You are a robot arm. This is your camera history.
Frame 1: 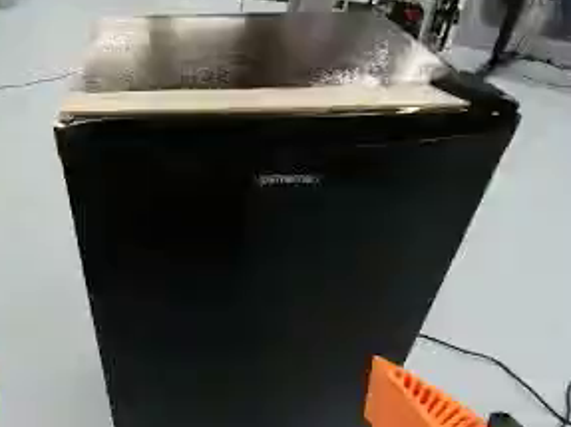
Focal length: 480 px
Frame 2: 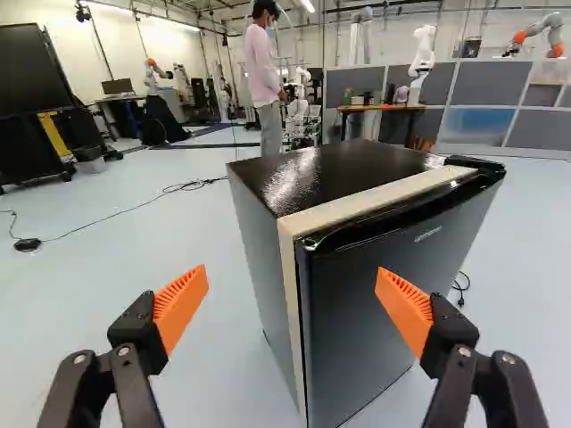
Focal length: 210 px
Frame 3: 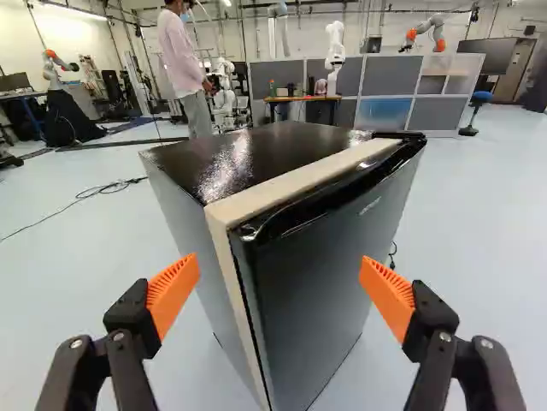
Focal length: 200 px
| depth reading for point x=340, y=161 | 338 mm |
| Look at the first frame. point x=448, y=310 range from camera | 1488 mm |
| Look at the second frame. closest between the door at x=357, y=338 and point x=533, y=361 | The door at x=357, y=338 |
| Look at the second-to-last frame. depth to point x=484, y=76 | 2637 mm |
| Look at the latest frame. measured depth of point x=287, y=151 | 397 mm |
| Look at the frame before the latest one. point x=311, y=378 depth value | 441 mm |
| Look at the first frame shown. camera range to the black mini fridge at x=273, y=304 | 631 mm |
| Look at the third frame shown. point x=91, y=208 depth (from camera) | 1883 mm |
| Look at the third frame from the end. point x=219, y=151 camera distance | 490 mm |
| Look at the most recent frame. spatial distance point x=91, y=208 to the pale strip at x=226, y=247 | 2382 mm |
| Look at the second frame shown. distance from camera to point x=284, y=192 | 387 mm |
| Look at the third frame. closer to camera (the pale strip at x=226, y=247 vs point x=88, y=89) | The pale strip at x=226, y=247 |
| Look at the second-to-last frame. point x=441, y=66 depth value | 2717 mm |
